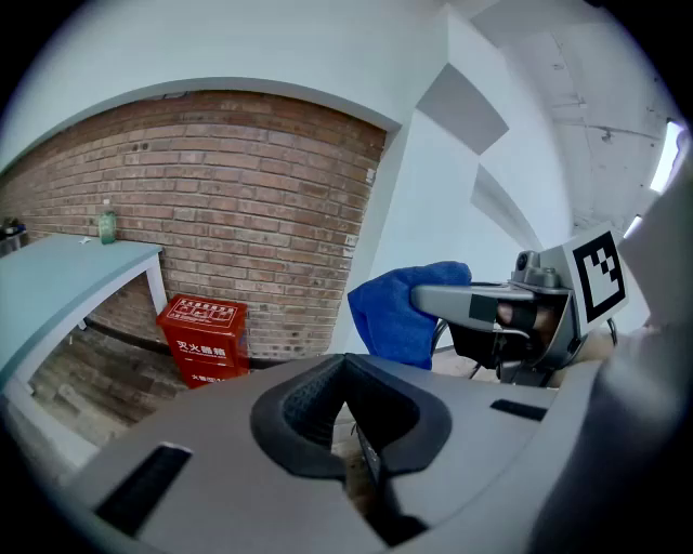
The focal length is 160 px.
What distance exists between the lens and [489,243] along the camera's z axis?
1066 mm

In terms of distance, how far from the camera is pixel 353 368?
93 millimetres

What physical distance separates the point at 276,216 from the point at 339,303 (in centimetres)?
54.6

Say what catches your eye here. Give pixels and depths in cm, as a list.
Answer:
- cloth (403, 313): 14.4 cm
- box (206, 341): 51.4 cm

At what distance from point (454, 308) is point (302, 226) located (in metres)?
0.67

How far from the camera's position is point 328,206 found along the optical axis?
0.67 metres

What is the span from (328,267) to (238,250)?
16.45 inches

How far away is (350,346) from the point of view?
79.7 centimetres

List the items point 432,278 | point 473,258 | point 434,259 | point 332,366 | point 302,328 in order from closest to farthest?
point 332,366 < point 432,278 < point 434,259 < point 302,328 < point 473,258

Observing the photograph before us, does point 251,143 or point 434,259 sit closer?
point 251,143

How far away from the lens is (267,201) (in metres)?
0.59

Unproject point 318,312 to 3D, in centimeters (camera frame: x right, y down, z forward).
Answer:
(-15.5, 20.4, 88.8)

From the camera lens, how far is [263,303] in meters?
0.77

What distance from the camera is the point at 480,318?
0.10 metres

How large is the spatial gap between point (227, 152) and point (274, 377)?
78.0 cm

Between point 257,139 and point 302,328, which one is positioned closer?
point 257,139

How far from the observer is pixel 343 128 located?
1.794 ft

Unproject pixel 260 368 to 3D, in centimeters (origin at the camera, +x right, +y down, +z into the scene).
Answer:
(-58.7, 63.2, 94.9)
